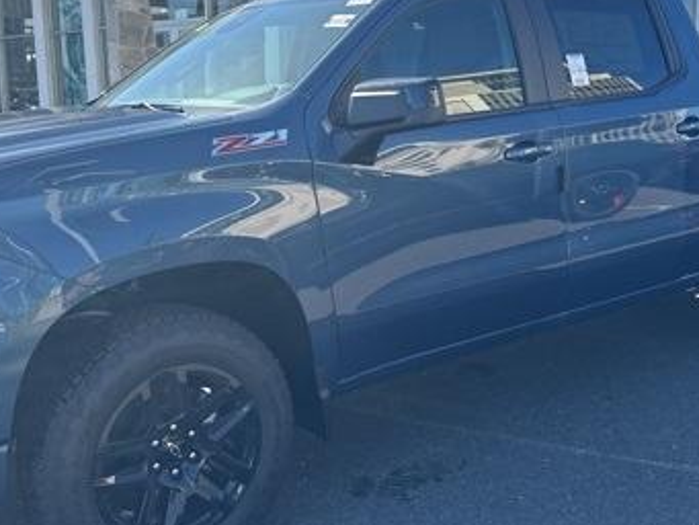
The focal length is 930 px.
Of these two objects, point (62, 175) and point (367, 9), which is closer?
point (62, 175)

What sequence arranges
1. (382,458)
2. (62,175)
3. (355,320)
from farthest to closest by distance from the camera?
(382,458)
(355,320)
(62,175)

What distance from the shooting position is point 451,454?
3997 mm

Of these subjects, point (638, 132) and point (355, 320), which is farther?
point (638, 132)

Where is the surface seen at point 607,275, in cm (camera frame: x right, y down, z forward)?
(114, 6, 416)

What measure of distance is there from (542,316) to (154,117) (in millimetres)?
1828

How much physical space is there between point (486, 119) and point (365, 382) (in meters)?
1.12

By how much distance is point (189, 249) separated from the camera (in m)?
2.87

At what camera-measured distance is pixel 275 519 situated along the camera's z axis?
136 inches

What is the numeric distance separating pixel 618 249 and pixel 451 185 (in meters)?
1.06

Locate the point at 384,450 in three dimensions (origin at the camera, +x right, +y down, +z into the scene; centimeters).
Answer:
(15, 80, 406)

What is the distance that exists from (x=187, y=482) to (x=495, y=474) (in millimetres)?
1347

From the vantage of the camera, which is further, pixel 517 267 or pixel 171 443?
pixel 517 267

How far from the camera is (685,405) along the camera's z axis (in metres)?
4.46

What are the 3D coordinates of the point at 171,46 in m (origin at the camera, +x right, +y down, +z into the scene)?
(-0.86, -1.05, 4.45)

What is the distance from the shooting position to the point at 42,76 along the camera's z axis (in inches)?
811

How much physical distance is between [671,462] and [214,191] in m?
2.22

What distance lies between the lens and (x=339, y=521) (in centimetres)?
345

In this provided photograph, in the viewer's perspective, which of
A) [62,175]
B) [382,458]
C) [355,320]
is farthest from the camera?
[382,458]

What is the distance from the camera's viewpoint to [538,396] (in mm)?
4600

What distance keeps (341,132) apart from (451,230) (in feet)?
2.01

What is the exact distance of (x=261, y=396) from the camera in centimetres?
312

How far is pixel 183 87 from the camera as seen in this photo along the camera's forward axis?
388 centimetres
